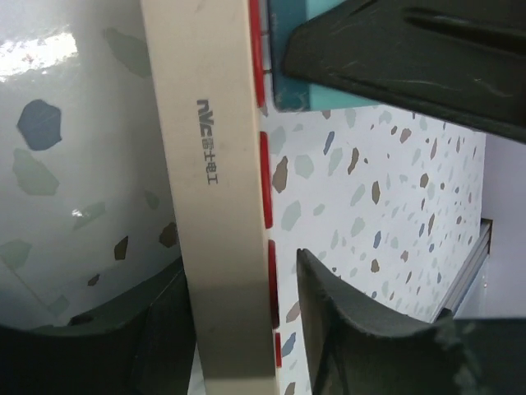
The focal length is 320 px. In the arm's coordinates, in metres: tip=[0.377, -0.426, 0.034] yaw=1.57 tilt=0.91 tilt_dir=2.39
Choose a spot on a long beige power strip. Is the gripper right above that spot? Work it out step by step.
Long beige power strip: at (200, 37)
Where the gripper would land: (224, 241)
Error right in the picture ≈ -0.039 m
Error up in the picture ≈ 0.080 m
Picture right, in the arm's axes = (cos(yaw), sin(yaw)) = (cos(1.57), sin(1.57)) = (0.001, 1.000)
Picture up, in the arm's axes = (-sin(yaw), cos(yaw)) = (-1.000, 0.001)
Move = error right * picture right + error up * picture up = -0.039 * (0.001, 1.000) + 0.080 * (-1.000, 0.001) = (-0.080, -0.039) m
Goal = tip + move = (0.377, -0.426) + (-0.080, -0.039) = (0.297, -0.465) m
Distance to move = sqrt((-0.080)^2 + (-0.039)^2) = 0.089 m
Lined up (within 0.02 m)? 0.089 >= 0.02, so no
